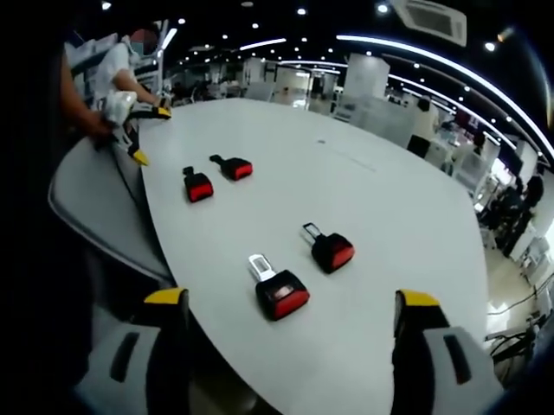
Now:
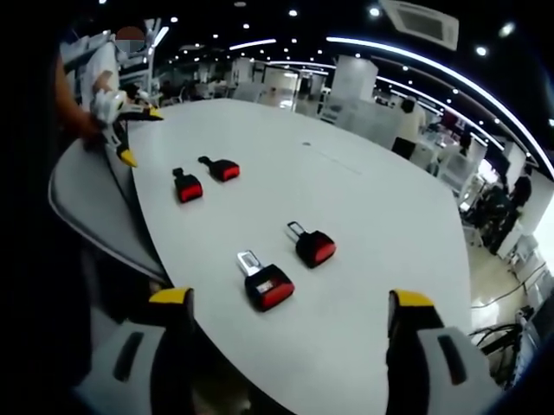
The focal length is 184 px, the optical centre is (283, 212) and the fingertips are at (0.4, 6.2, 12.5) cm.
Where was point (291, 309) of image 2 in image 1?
[305, 317]
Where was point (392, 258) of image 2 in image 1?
[409, 262]
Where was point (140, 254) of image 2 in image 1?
[146, 256]
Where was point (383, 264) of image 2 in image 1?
[400, 269]
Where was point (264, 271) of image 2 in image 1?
[277, 276]
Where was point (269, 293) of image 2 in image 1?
[282, 301]
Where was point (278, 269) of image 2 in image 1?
[292, 275]
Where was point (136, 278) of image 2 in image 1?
[143, 282]
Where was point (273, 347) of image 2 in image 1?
[284, 358]
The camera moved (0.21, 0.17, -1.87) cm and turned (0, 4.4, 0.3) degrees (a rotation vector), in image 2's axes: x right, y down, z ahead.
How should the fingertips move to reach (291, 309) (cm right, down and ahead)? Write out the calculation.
In image 1: (305, 317)
Lens distortion: too large to triangulate
Depth by eye ≈ 20.8 cm
Right of the camera ≈ 1.0 cm
Down from the camera ≈ 12.1 cm
Offset = (right, down, depth) - fingertips = (1.0, 12.1, 20.8) - (0.4, 6.2, 12.5) = (0.6, 5.9, 8.3) cm
Between the fingers? no
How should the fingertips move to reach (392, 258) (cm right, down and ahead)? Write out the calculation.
In image 1: (409, 262)
Lens distortion: too large to triangulate
Depth by eye ≈ 29.5 cm
Right of the camera ≈ 20.7 cm
Down from the camera ≈ 8.8 cm
Offset = (right, down, depth) - fingertips = (20.7, 8.8, 29.5) - (0.4, 6.2, 12.5) = (20.3, 2.6, 17.0) cm
Between the fingers? no
